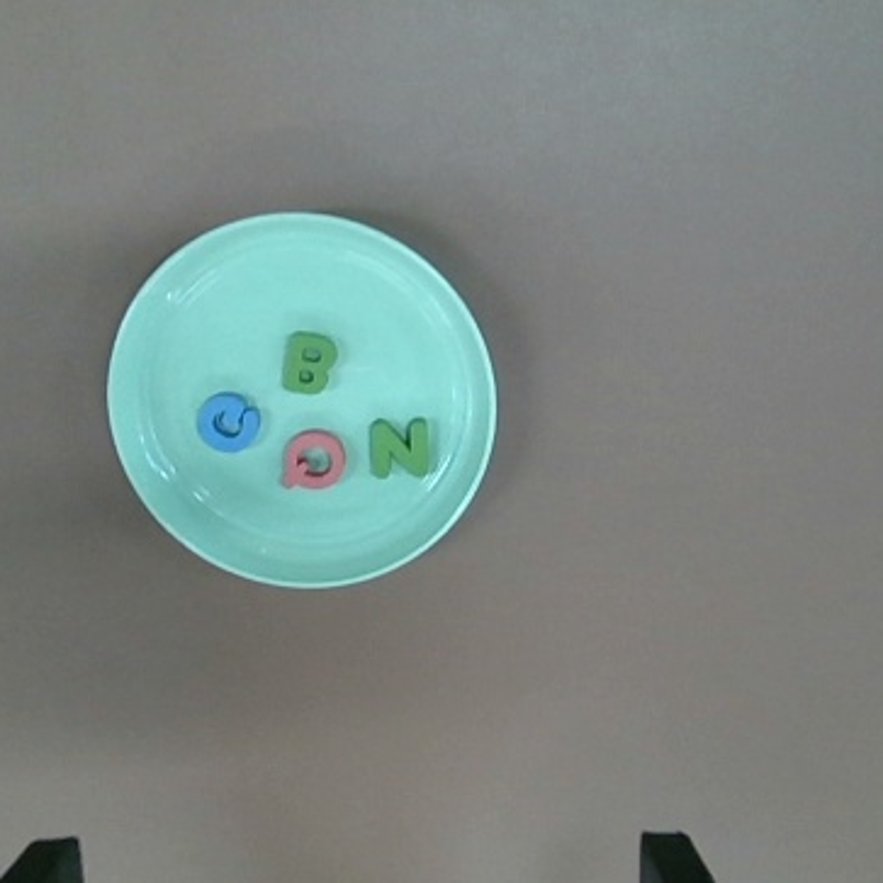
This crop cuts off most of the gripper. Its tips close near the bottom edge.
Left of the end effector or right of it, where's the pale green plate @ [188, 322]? Left
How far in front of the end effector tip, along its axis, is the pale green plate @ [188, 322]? 33.9 cm
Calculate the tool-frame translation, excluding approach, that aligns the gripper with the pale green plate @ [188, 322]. Left by 10.8 cm; up by 11.7 cm
